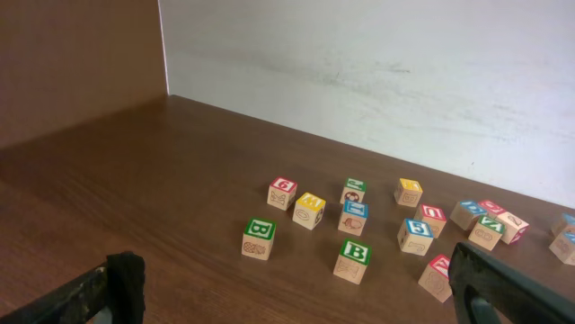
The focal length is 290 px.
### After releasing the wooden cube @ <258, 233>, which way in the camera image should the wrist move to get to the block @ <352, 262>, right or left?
right

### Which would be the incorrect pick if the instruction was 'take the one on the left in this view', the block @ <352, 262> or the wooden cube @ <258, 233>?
the block

